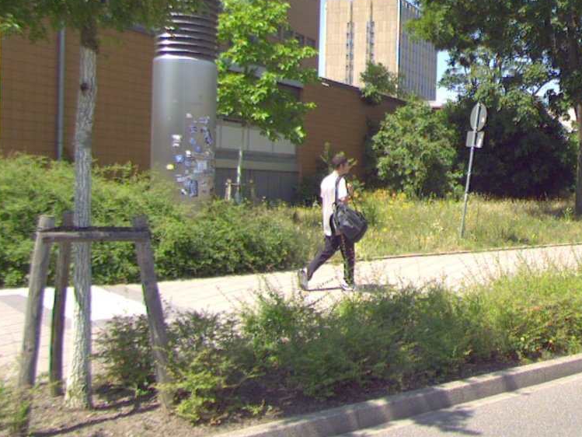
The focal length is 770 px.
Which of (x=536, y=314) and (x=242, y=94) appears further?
(x=242, y=94)

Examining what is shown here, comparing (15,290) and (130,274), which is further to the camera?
(130,274)

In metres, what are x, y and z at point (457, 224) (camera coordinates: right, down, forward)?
(3.76, 0.14, 17.04)

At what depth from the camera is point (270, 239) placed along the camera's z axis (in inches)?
470

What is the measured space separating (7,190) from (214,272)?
2.78 meters

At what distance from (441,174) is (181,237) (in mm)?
21976

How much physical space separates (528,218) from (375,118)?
1234 centimetres

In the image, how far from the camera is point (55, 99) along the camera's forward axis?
18693 millimetres

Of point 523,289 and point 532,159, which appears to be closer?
point 523,289

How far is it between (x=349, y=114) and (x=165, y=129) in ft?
64.0

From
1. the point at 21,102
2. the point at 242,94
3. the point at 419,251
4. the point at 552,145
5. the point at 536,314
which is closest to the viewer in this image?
the point at 536,314

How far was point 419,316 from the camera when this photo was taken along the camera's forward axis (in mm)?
6725

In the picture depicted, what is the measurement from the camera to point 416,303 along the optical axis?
22.8 ft

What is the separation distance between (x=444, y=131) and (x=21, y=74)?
21.8 meters

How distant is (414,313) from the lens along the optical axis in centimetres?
679

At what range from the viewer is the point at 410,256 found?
13.8 meters

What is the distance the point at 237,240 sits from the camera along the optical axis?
11.6 metres

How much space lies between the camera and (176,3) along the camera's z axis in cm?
520

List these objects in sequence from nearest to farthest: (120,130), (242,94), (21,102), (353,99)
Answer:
(242,94) < (21,102) < (120,130) < (353,99)

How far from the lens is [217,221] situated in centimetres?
1171

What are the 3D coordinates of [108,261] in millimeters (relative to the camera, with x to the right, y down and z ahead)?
(-2274, 529, 10507)

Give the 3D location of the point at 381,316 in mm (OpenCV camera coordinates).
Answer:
(797, 813, 6678)

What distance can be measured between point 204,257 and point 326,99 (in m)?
18.8
